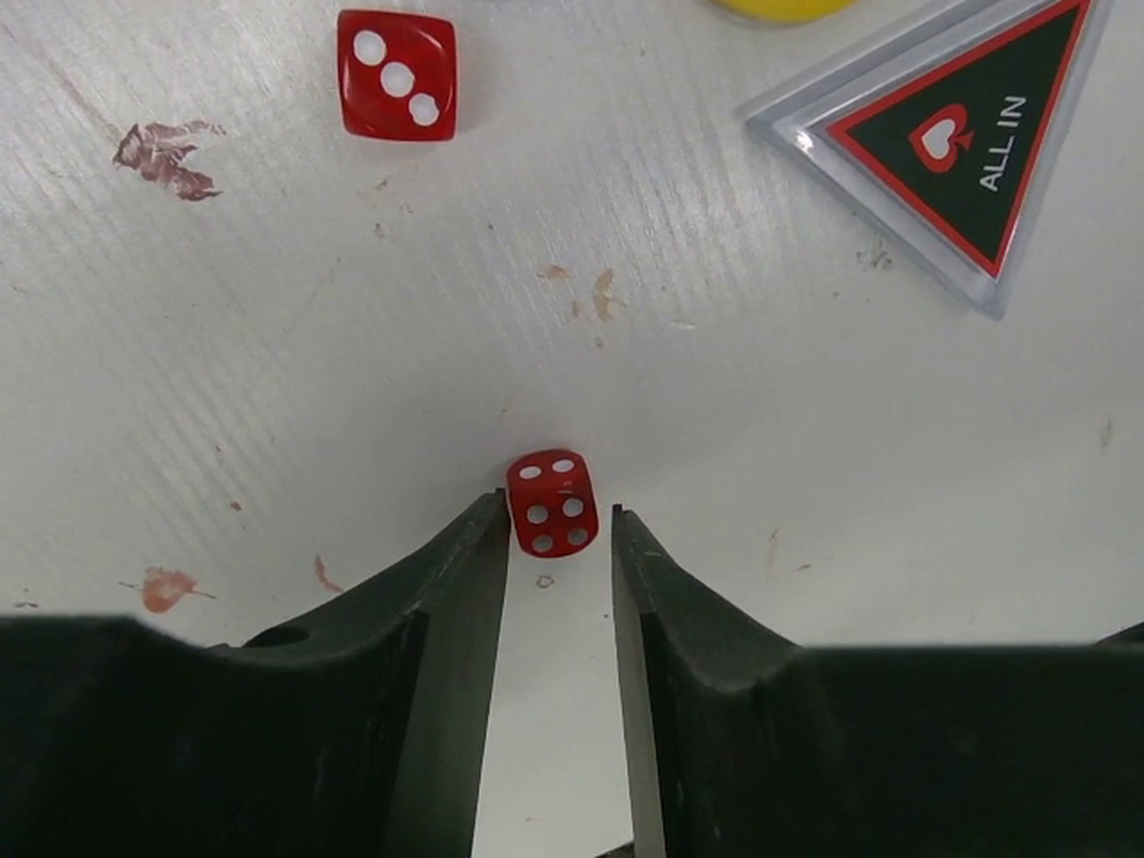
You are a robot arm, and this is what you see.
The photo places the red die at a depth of 15 cm.
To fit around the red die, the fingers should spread 2 cm.
